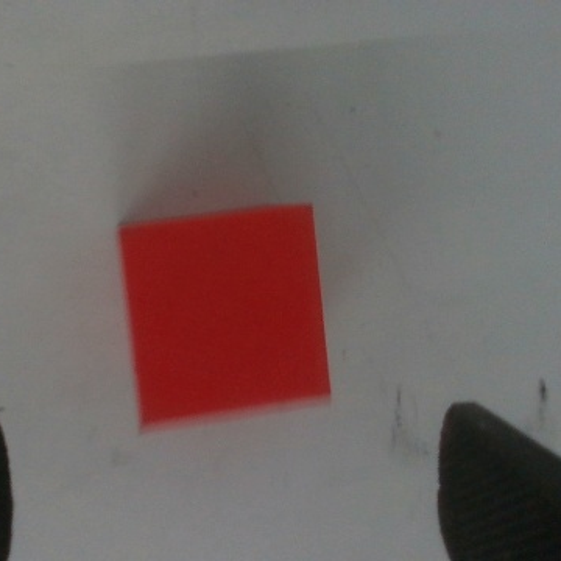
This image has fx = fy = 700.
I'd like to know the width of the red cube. ~0.050 m
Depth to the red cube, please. ~0.179 m
